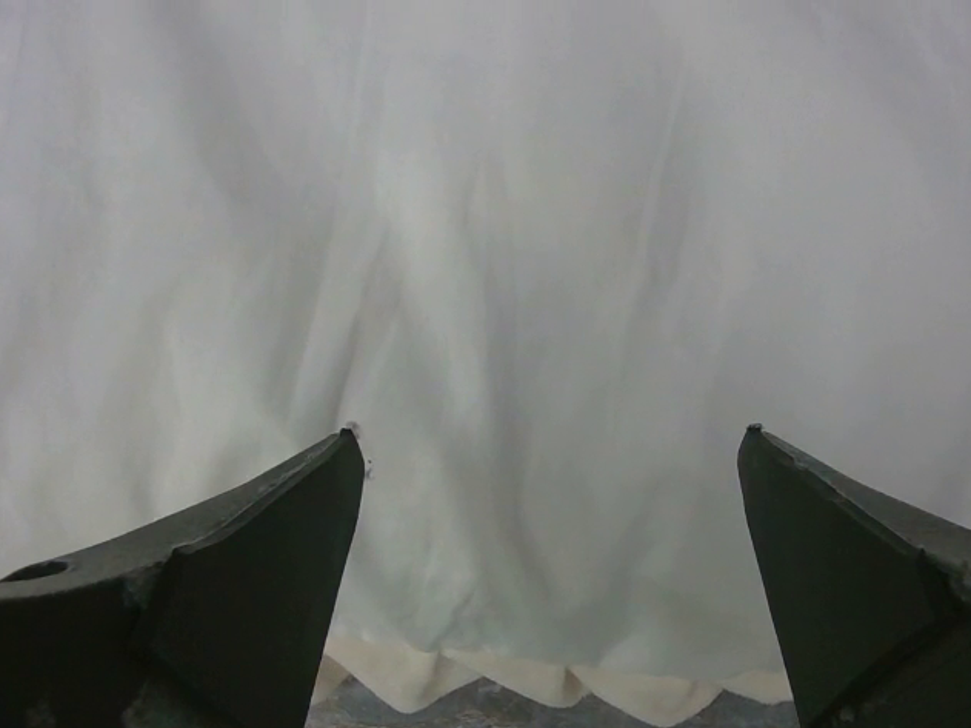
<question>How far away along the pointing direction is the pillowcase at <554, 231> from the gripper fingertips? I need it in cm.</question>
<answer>9.5 centimetres.</answer>
